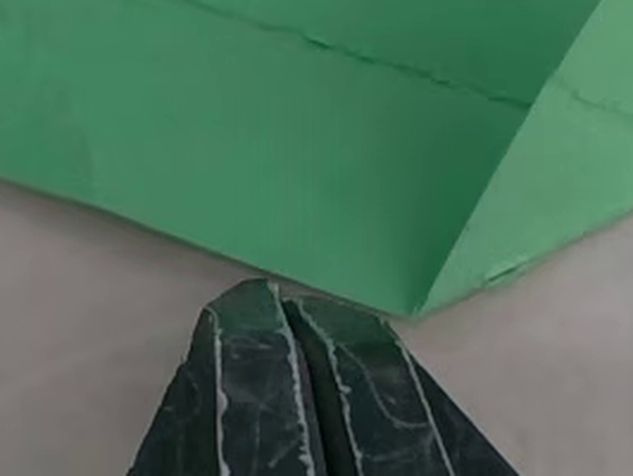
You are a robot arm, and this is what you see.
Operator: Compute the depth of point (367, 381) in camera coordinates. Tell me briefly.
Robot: Point (367, 381) lies at roughly 7.4 cm from the camera.
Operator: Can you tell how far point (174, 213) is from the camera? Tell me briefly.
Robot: In camera coordinates, point (174, 213) has a depth of 11.3 cm.
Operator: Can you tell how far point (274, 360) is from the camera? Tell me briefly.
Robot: The distance from the camera to point (274, 360) is 7.5 cm.
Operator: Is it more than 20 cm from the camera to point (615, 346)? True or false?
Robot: false
